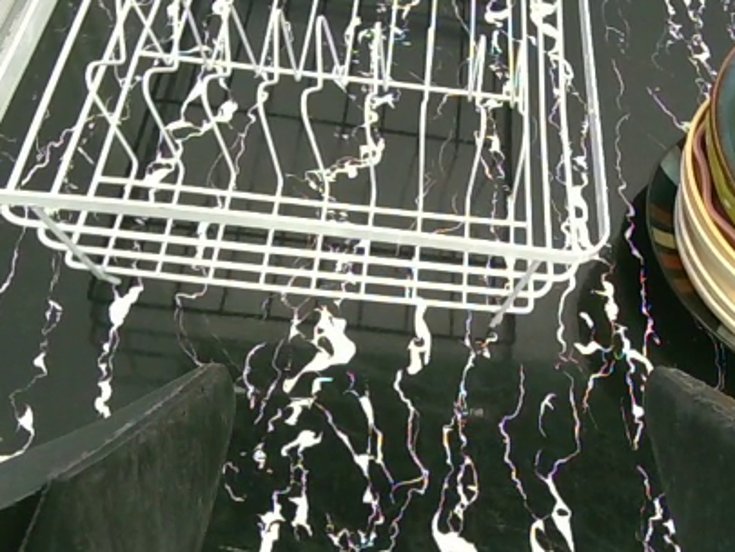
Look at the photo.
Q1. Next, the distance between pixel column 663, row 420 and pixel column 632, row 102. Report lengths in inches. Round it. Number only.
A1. 19

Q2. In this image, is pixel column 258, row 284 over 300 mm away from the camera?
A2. Yep.

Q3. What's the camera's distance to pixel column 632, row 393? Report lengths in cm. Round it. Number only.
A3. 42

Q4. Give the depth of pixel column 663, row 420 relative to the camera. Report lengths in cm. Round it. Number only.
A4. 13

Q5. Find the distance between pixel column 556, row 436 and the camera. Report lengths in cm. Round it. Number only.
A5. 41

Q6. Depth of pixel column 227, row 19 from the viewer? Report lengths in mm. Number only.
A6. 560

